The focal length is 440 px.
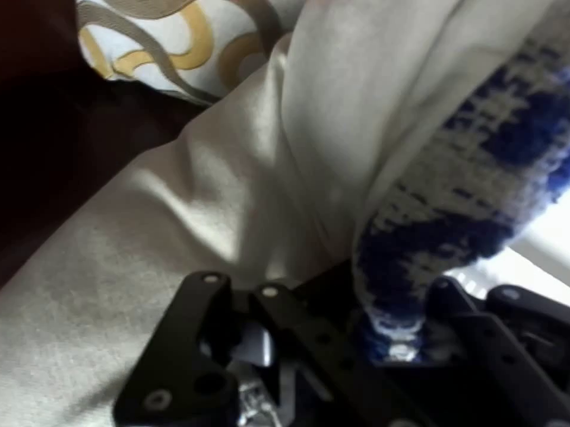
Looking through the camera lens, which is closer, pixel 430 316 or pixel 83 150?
pixel 430 316

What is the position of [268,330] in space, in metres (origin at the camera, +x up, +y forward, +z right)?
(-0.028, 0.104, -0.004)

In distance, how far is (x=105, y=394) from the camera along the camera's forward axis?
15.1cm

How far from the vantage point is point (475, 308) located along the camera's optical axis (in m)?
0.119

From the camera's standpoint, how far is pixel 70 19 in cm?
43.5

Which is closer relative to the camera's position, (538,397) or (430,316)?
(538,397)

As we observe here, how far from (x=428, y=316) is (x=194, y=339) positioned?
0.202ft

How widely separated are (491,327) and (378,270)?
0.032 metres

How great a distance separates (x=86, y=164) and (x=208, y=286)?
39.8 centimetres

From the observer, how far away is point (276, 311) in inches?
4.41

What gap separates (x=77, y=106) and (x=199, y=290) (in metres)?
0.443

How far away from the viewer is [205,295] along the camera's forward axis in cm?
11.6

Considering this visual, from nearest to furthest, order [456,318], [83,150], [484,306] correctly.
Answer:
[456,318], [484,306], [83,150]

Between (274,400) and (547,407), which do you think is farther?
(274,400)

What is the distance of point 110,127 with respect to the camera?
490mm

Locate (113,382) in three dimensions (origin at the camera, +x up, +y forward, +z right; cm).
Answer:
(-5.8, 15.1, -5.9)

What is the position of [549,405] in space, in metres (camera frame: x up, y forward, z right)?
(-0.032, 0.072, 0.044)

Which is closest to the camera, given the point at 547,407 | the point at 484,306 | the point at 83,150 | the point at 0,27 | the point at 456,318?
the point at 547,407

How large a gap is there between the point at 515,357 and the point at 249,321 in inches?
2.34

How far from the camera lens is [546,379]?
0.079m

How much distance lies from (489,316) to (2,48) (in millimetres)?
480

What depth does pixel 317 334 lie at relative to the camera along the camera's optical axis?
0.320 ft

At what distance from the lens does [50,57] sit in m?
0.455
